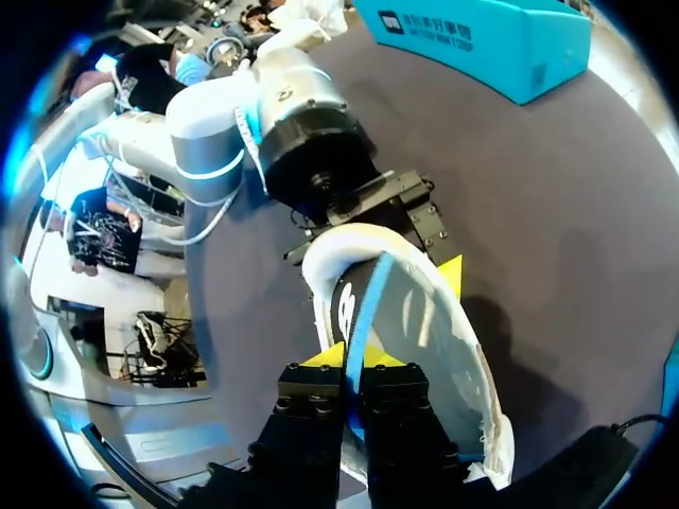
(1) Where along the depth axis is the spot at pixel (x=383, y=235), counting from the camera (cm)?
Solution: about 10.1 centimetres
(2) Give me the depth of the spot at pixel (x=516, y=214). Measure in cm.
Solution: about 16.4 centimetres
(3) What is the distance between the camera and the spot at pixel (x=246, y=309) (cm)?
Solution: about 27.9 centimetres
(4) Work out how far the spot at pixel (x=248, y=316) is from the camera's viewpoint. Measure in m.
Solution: about 0.275 metres
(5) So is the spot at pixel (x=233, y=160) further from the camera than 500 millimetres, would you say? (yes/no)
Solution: no
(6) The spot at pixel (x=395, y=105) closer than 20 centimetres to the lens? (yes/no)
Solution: no
